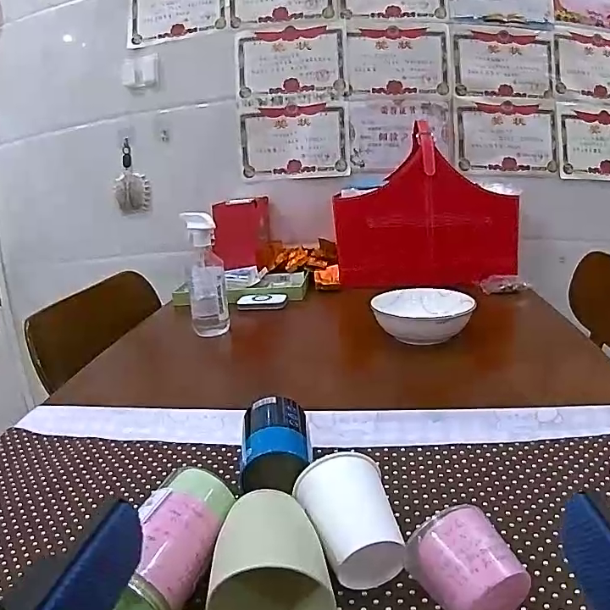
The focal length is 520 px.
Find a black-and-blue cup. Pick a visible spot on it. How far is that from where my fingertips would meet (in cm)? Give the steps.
Where the fingertips would meet: pixel (356, 495), depth ≈ 12.9 cm
Black-and-blue cup: pixel (274, 440), depth ≈ 43.4 cm
Forward = object depth − fingertip depth = 43.4 − 12.9 = 30.5 cm
Right of the fingertips ≈ -6.6 cm
Down from the fingertips ≈ 3.9 cm
Distance = √(forward² + right² + down²) = √(30.5² + (-6.6)² + 3.9²) = 31.4 cm
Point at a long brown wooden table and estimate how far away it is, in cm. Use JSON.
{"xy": [348, 360], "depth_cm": 75.6}
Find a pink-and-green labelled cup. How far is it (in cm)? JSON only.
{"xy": [171, 548], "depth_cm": 31.3}
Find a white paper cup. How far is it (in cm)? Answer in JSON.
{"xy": [352, 518], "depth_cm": 34.6}
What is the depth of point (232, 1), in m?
1.096
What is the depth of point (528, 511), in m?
0.417
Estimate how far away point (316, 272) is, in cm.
119.2
